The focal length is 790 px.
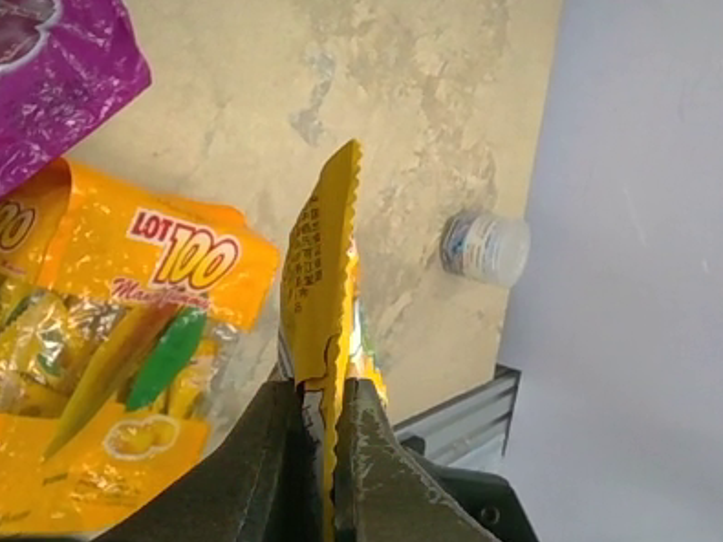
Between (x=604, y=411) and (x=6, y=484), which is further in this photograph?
(x=604, y=411)

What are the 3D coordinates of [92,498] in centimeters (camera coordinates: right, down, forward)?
(-12.4, 10.5, 36.2)

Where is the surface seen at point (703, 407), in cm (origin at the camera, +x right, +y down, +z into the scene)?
(32.4, 12.9, 74.0)

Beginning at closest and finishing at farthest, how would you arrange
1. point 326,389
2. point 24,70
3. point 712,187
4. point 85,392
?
point 326,389 → point 24,70 → point 85,392 → point 712,187

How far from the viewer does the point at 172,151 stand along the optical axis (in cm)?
40.9

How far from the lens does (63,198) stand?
0.293 m

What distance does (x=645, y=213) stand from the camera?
0.757 meters

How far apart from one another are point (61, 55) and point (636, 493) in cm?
70.1

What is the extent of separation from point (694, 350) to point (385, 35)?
0.433 m

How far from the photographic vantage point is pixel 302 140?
0.490m

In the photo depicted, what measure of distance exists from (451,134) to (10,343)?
0.418 m

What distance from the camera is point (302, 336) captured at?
0.419ft

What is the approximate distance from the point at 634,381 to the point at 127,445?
562mm

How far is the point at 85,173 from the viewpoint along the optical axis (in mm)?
300

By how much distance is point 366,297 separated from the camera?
0.593m

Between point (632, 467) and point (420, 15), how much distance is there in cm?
49.9

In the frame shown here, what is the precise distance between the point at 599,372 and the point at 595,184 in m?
0.191

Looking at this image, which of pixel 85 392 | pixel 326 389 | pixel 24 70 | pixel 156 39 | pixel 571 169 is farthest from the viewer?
pixel 571 169

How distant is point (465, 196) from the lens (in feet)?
2.235

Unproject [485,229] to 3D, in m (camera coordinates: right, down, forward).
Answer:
(0.103, -0.034, 0.653)

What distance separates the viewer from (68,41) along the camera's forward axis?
28.6 cm

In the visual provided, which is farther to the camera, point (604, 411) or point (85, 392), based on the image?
point (604, 411)

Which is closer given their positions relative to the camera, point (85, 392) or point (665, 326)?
point (85, 392)
